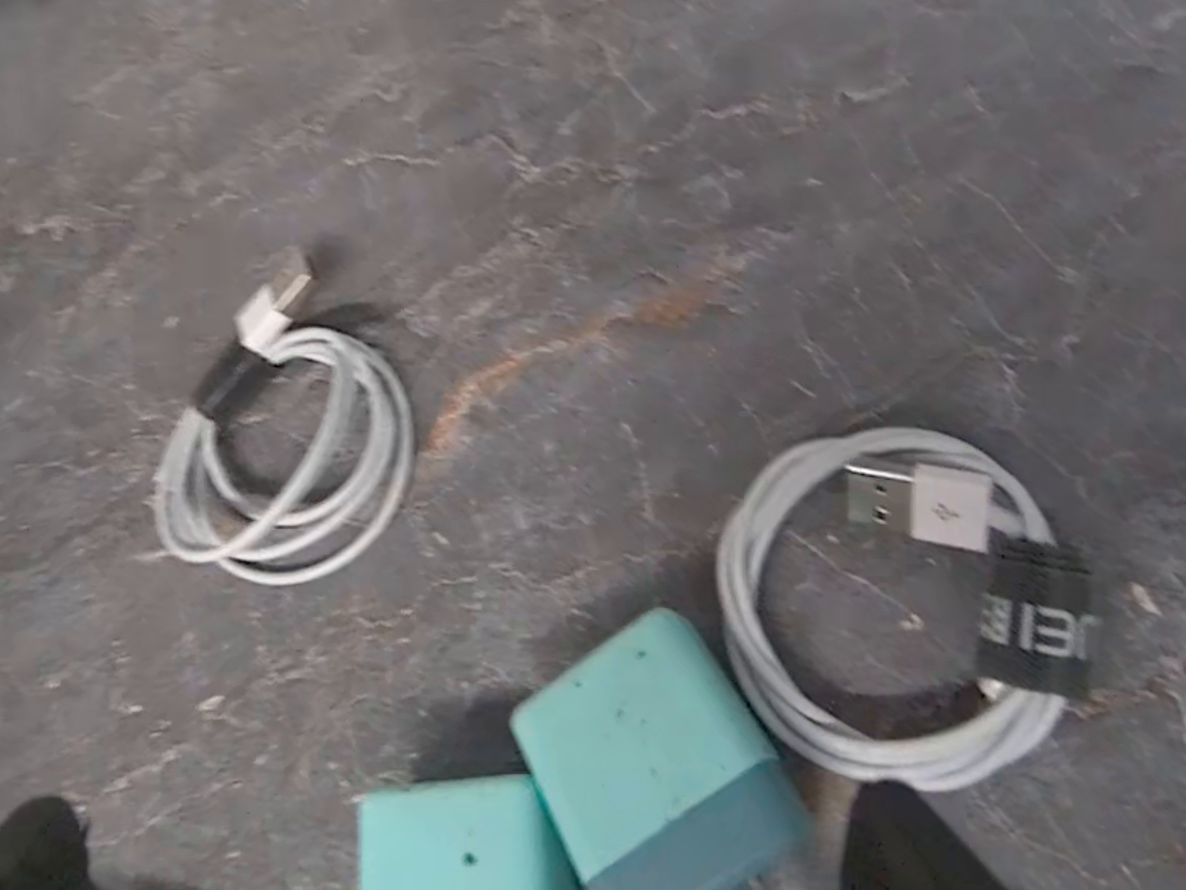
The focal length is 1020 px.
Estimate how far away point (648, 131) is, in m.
0.27
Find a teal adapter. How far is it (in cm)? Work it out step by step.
Position in the image: (653, 764)
Edges: (560, 837), (750, 713)
Apparent size = √((750 − 560)² + (837 − 713)²) = 227 px
Physical size ≈ 4.3 cm
Depth = focal length × physical size ÷ apparent size = 1020 × 4.3 ÷ 227 = 19.3 cm
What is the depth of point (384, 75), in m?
0.31
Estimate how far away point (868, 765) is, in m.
0.20
